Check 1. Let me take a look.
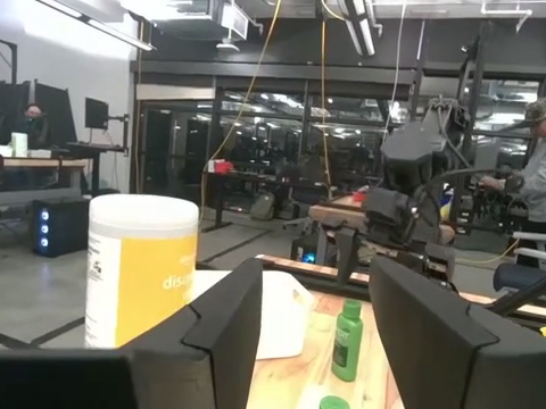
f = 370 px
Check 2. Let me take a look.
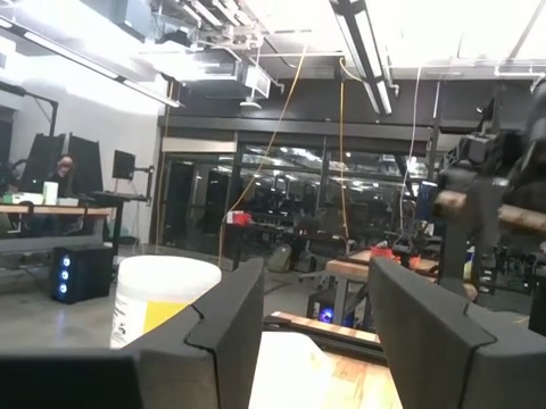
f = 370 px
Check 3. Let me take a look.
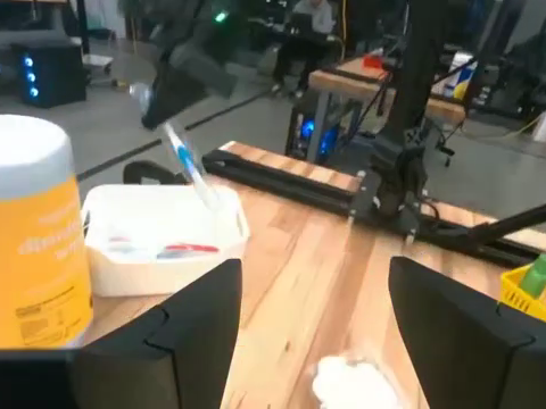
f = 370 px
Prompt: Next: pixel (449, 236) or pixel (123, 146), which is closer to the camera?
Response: pixel (449, 236)

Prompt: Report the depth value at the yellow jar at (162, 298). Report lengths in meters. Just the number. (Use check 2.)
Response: 0.36

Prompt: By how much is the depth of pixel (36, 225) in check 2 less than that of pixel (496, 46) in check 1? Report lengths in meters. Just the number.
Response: 0.59

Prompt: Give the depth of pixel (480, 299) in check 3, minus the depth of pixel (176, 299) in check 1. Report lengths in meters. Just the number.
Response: -0.30

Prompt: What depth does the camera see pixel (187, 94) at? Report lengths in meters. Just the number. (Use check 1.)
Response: 5.36

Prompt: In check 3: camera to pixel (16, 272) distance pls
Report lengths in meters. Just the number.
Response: 0.30

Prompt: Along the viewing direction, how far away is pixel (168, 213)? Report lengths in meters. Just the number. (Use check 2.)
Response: 5.61

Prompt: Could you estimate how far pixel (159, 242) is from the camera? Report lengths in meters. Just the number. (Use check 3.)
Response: 0.52

